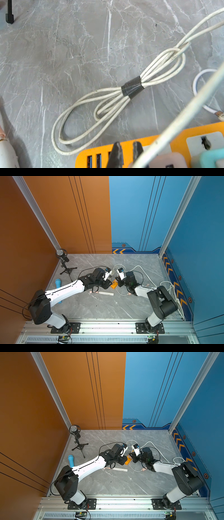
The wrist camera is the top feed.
range to the white toothbrush at (4,161) (centimetres)	20.9
range to the spot at pixel (66,90) (centimetres)	25.9
dist the spot at pixel (90,17) to the white toothbrush at (4,161) (centimetres)	26.5
d(the spot at pixel (154,5), the spot at pixel (182,32)) (centimetres)	9.4
the spot at pixel (63,18) depth value (centimetres)	35.9
the spot at pixel (182,32) distance from viewpoint (centimetres)	25.2
farther target (the spot at pixel (10,12), the spot at pixel (90,17))	spot at pixel (10,12)
